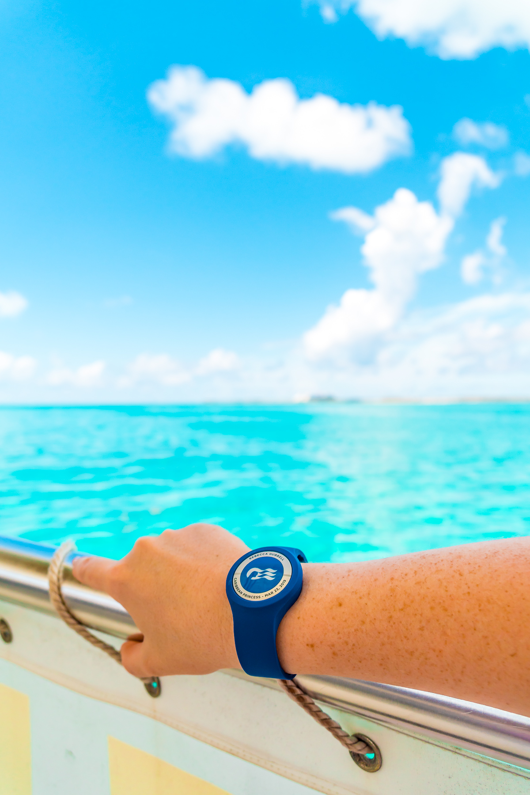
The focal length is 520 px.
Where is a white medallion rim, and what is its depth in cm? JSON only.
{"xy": [272, 590], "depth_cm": 25.4}
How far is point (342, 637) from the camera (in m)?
0.24
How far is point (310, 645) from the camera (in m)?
0.25
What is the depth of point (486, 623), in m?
0.20
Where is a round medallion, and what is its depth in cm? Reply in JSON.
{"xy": [261, 576], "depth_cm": 26.6}
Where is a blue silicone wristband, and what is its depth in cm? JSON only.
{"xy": [263, 615], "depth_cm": 24.6}
